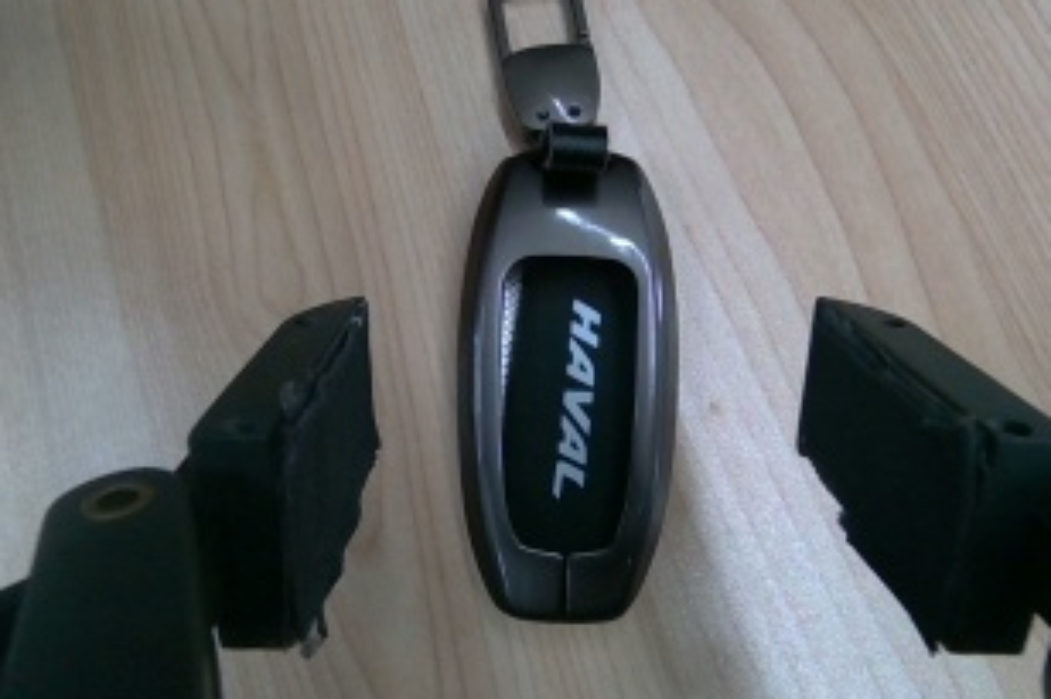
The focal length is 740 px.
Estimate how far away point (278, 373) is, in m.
0.081
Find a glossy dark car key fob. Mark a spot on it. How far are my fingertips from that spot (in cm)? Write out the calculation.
Where the fingertips would meet: at (582, 363), depth ≈ 11.2 cm
Glossy dark car key fob: at (568, 301), depth ≈ 14.4 cm
Ahead = object depth − fingertip depth = 14.4 − 11.2 = 3.2 cm
Right of the fingertips ≈ 0.0 cm
Down from the fingertips ≈ -1.0 cm
Distance = √(ahead² + right² + down²) = √(3.2² + 0.0² + (-1.0)²) = 3.4 cm
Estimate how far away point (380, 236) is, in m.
0.159
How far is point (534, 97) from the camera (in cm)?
15.6
